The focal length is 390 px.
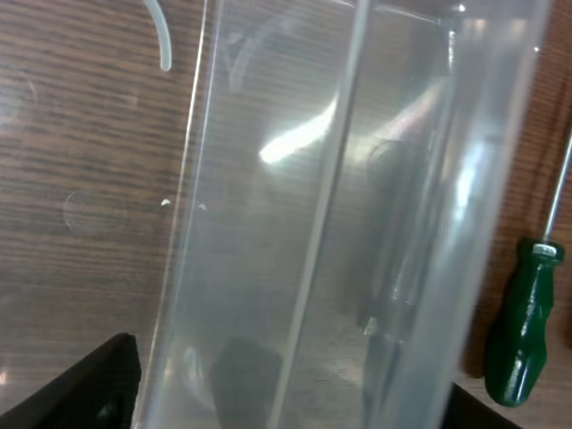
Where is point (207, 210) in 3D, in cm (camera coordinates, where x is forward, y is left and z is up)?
(12.7, 2.6, 0.1)

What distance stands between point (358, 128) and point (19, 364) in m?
0.137

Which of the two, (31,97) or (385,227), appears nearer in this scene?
(31,97)

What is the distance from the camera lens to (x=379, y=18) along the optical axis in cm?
13.4

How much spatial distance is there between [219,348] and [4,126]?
9.8 centimetres

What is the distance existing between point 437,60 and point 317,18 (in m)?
0.049

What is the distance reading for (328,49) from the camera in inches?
5.12

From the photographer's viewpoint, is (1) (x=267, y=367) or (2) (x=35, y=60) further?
(1) (x=267, y=367)

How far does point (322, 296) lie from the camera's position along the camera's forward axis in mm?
147

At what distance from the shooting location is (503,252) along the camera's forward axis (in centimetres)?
17.2

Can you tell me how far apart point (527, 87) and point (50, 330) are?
196 millimetres

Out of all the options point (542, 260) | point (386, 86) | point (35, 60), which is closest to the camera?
point (35, 60)

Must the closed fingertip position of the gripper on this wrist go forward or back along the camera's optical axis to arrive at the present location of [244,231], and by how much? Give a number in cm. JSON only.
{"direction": "forward", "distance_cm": 3.8}

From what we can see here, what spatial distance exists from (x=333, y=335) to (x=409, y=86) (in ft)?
0.319

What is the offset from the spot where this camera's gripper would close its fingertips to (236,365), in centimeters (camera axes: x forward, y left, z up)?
(4.6, 1.0, -2.1)

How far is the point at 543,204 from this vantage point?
0.572 ft

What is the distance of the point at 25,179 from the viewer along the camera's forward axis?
0.351ft

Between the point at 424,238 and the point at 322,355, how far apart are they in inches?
2.41

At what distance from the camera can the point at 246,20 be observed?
120 millimetres

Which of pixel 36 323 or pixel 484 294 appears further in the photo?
pixel 484 294

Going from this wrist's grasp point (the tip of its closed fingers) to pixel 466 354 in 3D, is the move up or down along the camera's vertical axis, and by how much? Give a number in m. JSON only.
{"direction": "down", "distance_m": 0.028}

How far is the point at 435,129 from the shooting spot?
0.491 feet

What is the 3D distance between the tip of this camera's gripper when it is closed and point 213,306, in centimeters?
4.3

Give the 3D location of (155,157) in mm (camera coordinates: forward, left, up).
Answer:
(118, 41, 18)

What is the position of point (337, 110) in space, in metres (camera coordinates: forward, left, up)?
(0.135, -0.018, 0.036)

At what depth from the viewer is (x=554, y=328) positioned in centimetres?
19.2

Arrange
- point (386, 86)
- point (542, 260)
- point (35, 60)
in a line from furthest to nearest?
point (542, 260) > point (386, 86) > point (35, 60)
